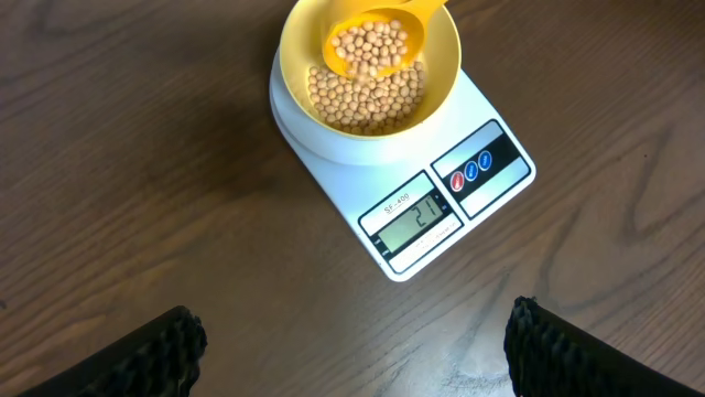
fingertip-to-pale yellow bowl seen at (300,45) lateral offset (mm; positive means right)	-38
the white scale seen at (412,203) side relative to gripper (left/right)	right
the pale yellow bowl seen at (300,45) above/below tool axis (wrist cam) (mm; positive means up)	59
